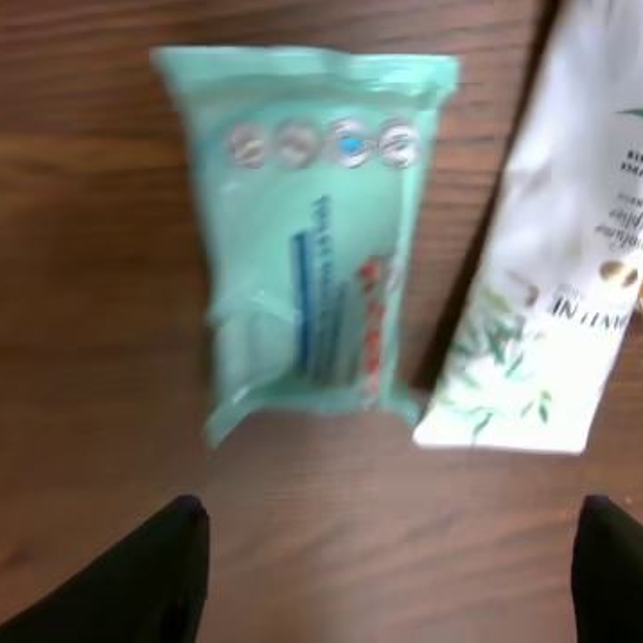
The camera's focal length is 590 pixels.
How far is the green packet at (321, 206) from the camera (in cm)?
18.8
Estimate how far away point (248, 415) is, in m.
0.23
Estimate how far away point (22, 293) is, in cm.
20.6
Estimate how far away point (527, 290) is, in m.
0.19
